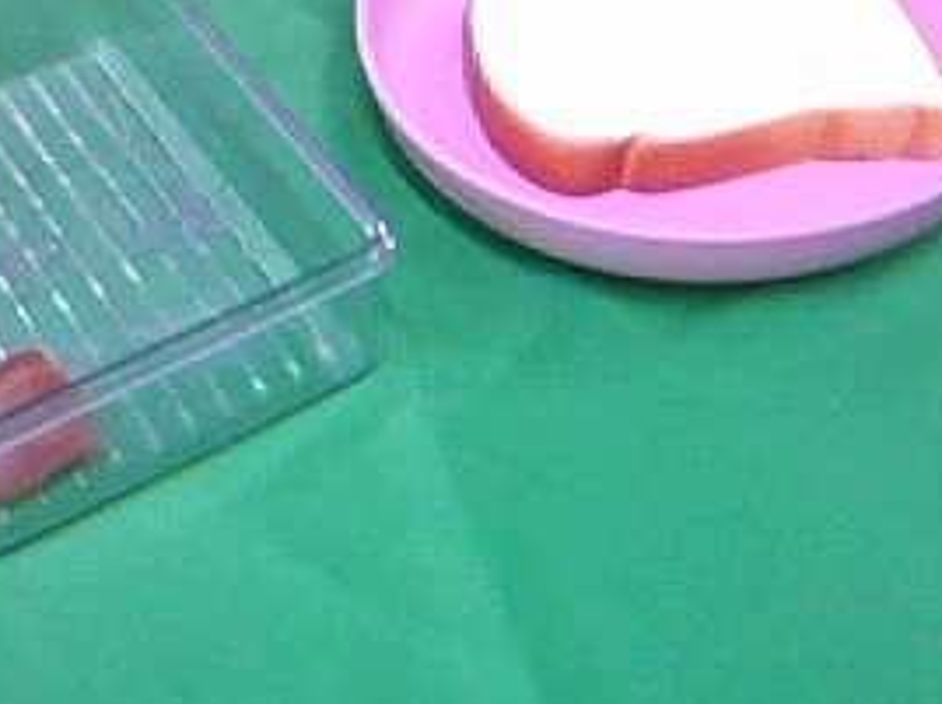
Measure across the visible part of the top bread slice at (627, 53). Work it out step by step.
True size: about 13.1 cm
Opposite edges: (471, 72), (909, 19)
Size in pixels = sqrt((909 - 471)^2 + (72 - 19)^2) = 441 px
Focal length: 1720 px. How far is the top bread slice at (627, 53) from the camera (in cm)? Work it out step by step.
Distance from the camera = focal length * true size / size in pixels = 1720 * 13.1 / 441 = 51.1 cm
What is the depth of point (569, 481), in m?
0.447
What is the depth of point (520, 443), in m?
0.456
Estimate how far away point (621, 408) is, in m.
0.461
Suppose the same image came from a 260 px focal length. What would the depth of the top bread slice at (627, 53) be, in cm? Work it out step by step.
Distance from the camera = focal length * true size / size in pixels = 260 * 13.1 / 441 = 7.7 cm
